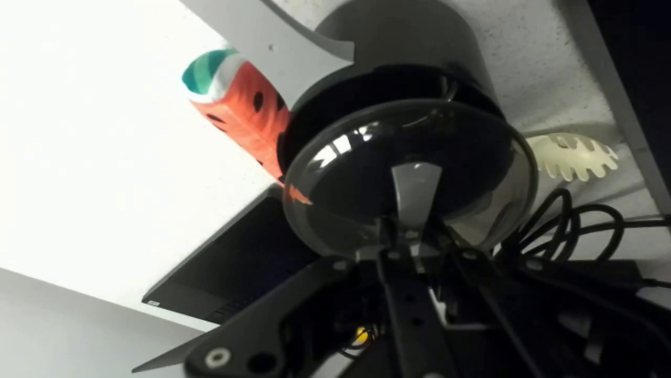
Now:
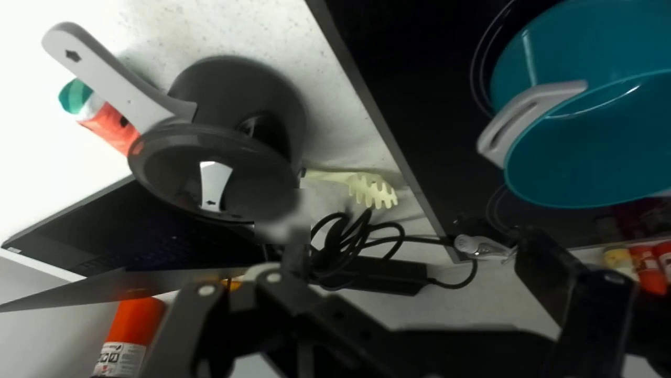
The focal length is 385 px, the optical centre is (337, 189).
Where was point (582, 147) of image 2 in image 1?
out of view
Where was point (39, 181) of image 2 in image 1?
[168, 222]
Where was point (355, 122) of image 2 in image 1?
[548, 53]
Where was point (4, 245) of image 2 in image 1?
[144, 299]
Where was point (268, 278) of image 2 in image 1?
on the gripper
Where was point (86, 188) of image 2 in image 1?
[213, 222]
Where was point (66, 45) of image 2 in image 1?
out of view
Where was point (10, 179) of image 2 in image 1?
[142, 225]
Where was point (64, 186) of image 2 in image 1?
[192, 223]
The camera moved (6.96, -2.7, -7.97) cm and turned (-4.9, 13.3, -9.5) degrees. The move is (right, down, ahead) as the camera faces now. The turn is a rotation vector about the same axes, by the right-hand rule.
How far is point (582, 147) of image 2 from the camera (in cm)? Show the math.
Same point in image 1: out of view, so can't triangulate
Depth ~ 26.4 cm
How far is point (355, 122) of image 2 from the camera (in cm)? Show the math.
Same point in image 1: (548, 53)
Lens distortion: small
With the camera's turn undone = (548, 53) rotated by (4.9, -13.3, 9.5) degrees = (468, 58)
Shift in x = 468 - 355 = 113 px
Pixels from centre = 468 - 337 = 131 px
Depth = (focal length * move right - pixels from centre * move ahead) / shift = (385 * 6.96 - 131 * (-7.97)) / 113 = (2679.6 - (-1044.07)) / 113 = 3723.67 / 113 = 33.0 cm
